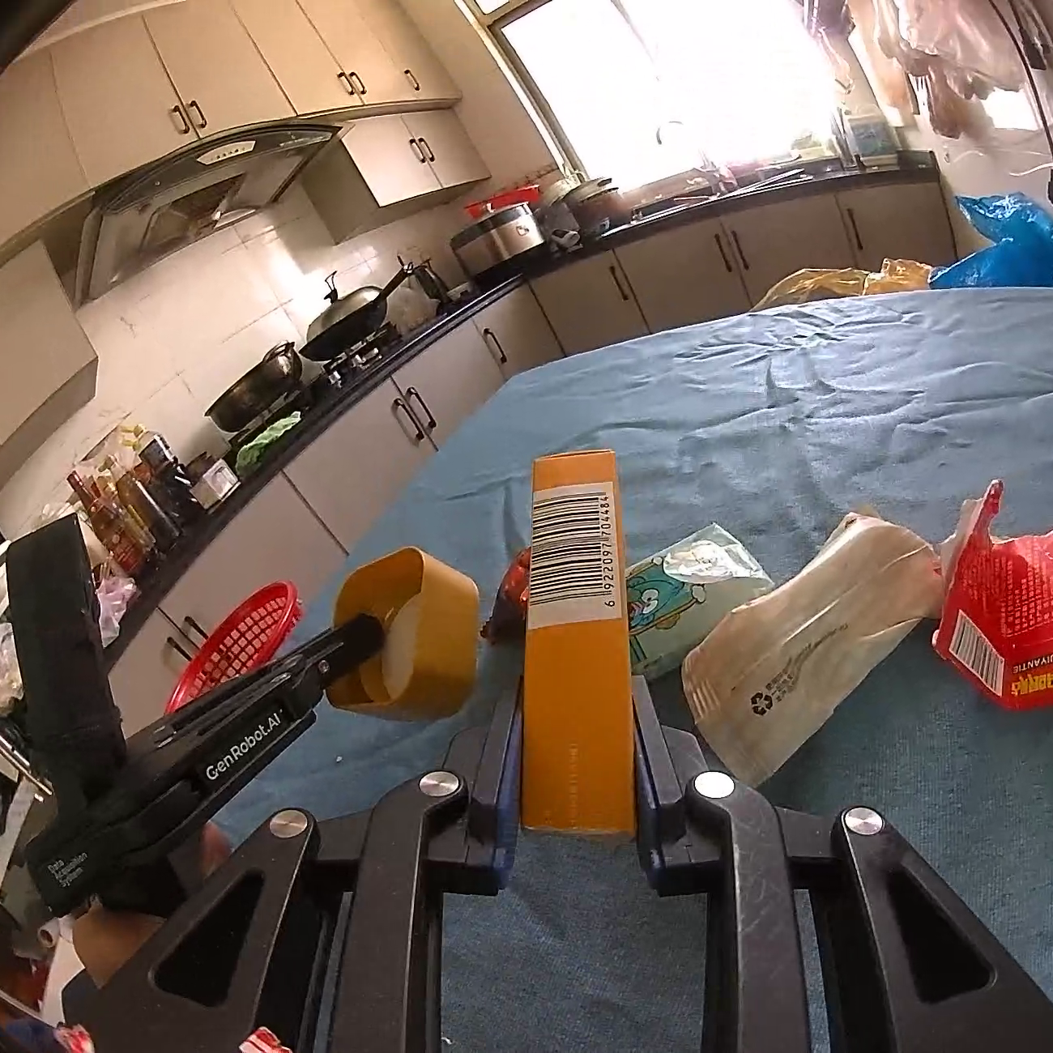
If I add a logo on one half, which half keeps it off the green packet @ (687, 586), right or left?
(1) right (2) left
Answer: (2) left
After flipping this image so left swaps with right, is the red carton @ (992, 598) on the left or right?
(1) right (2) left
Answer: (2) left
